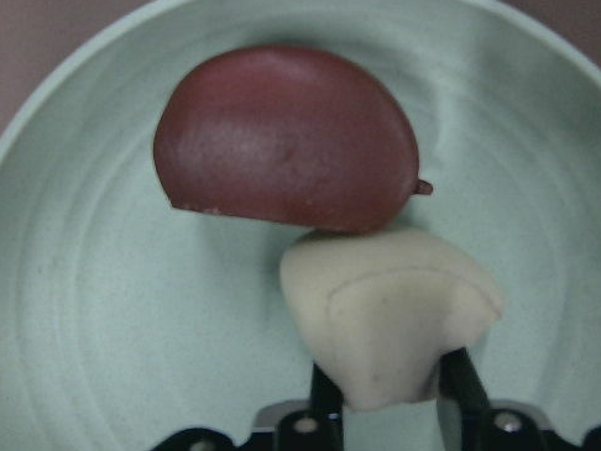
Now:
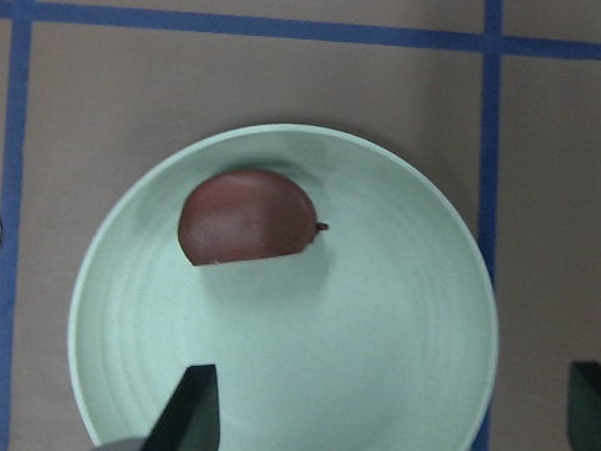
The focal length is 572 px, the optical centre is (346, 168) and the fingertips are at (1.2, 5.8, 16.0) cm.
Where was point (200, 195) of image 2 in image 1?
[207, 82]
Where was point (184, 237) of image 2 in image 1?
[164, 155]
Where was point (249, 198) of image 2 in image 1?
[298, 105]
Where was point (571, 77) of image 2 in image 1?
out of view
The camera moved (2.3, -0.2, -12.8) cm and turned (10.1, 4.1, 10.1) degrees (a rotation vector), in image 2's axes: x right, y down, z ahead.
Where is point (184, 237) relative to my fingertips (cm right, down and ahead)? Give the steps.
Match in image 1: (164, 155)
Lens distortion: small
Corrected for the turn = (164, 155) rotated by (-10.1, -4.1, -10.1) degrees = (124, 295)
Disparity in x = 124 - 184 = -60 px
Pixels from centre = 124 - 346 = -222 px
Depth = (focal length × move right - pixels from centre × move ahead) / disparity = (572 × 2.3 - (-222) × (-12.8)) / (-60) = (1315.6 - 2841.6) / (-60) = -1526 / (-60) = 25.4 cm
Right of the camera = (x - centre x) × depth / focal length = (184 - 346) × 25.4 / 572 = -7.2 cm
Down from the camera = (y - centre y) × depth / focal length = (237 - 168) × 25.4 / 572 = 3.1 cm
From the fingertips = (right, down, depth) - fingertips = (-7.2, 3.1, 25.4) - (1.2, 5.8, 16.0) = (-8.4, -2.7, 9.4) cm
Between the fingers? no
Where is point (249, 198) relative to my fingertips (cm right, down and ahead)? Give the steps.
Match in image 1: (298, 105)
Lens distortion: small
Corrected for the turn = (298, 105) rotated by (-10.1, -4.1, -10.1) degrees = (255, 219)
Disparity in y = 219 - 198 = 21 px
Pixels from centre = 219 - 168 = 51 px
Depth = (focal length × move down - pixels from centre × move ahead) / disparity = (572 × (-0.2) - 51 × (-12.8)) / 21 = (-114.4 - (-652.8)) / 21 = 538.4 / 21 = 25.6 cm
Right of the camera = (x - centre x) × depth / focal length = (249 - 346) × 25.6 / 572 = -4.3 cm
Down from the camera = (y - centre y) × depth / focal length = (198 - 168) × 25.6 / 572 = 1.3 cm
From the fingertips = (right, down, depth) - fingertips = (-4.3, 1.3, 25.6) - (1.2, 5.8, 16.0) = (-5.5, -4.5, 9.6) cm
Between the fingers? no
